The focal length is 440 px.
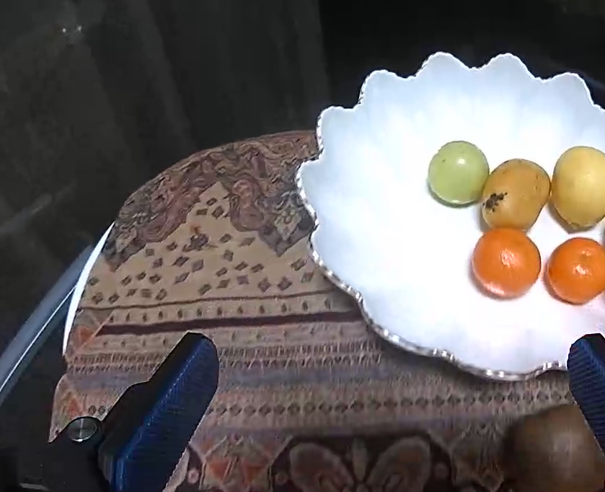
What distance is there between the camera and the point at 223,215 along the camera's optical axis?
379mm

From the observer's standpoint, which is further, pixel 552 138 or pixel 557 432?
pixel 552 138

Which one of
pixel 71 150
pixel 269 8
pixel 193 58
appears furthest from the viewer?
pixel 269 8

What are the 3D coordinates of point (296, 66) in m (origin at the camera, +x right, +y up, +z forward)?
(-0.017, 0.263, 0.620)

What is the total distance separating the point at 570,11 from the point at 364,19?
0.259 m

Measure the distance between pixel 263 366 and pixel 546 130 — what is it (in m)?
0.303

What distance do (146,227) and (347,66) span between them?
14.60 inches

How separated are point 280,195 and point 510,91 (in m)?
0.224

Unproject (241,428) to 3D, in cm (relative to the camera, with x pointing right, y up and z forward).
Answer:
(-4.3, -11.8, 27.2)

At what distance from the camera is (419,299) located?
0.294 metres

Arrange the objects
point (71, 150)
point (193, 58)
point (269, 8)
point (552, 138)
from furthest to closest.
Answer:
1. point (269, 8)
2. point (193, 58)
3. point (71, 150)
4. point (552, 138)

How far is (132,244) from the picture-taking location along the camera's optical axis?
37.2cm

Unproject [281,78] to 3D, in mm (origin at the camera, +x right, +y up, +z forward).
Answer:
(-36, 239, 612)

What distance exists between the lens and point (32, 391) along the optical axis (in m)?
0.425

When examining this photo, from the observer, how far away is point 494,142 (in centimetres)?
35.5

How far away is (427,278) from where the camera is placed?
1.001 ft

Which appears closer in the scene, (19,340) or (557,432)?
(557,432)

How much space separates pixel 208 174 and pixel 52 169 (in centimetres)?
15.9

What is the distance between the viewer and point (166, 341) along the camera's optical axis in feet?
1.037

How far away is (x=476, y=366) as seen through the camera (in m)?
0.206

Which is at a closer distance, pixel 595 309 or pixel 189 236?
pixel 595 309

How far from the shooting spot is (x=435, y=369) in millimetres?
274

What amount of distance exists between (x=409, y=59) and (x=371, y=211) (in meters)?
0.298
